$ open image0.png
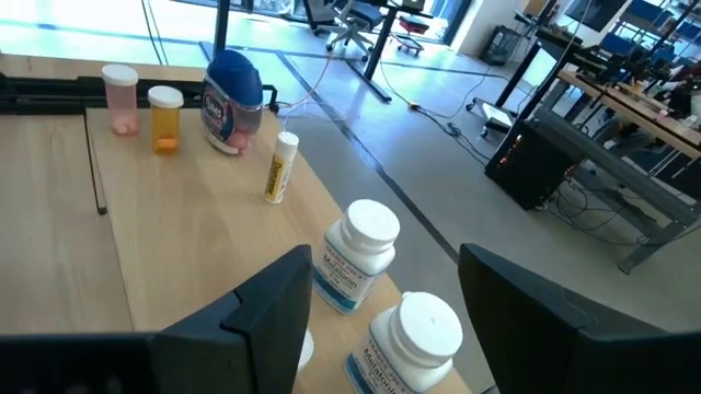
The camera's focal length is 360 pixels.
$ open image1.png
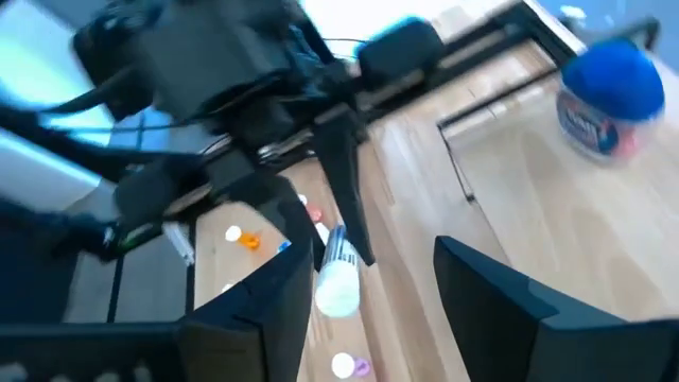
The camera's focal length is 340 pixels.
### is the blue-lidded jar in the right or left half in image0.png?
left

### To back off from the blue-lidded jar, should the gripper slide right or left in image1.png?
left

